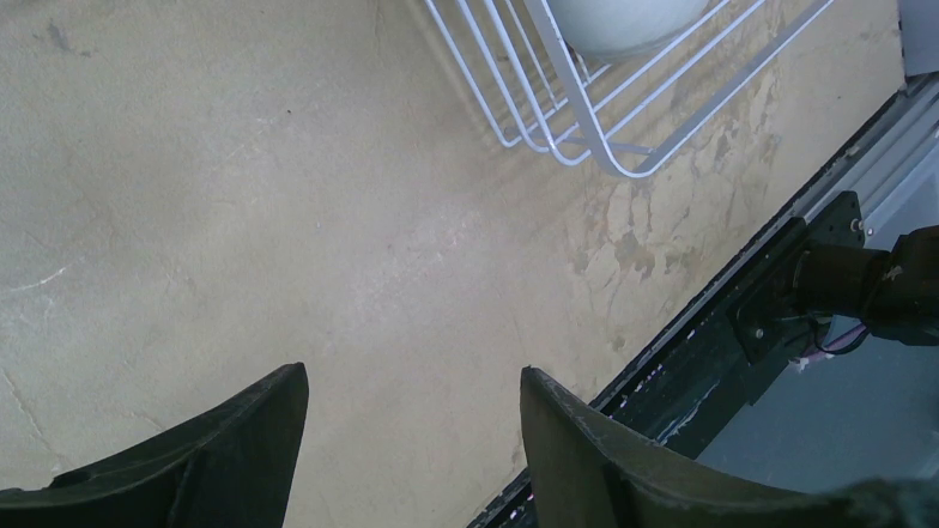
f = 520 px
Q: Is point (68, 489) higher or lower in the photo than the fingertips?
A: Lower.
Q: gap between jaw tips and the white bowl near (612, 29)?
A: 0.235 m.
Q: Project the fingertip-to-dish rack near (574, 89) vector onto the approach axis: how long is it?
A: 0.119 m.
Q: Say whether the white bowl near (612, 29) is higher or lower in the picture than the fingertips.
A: Higher.
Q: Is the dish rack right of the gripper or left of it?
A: Right.
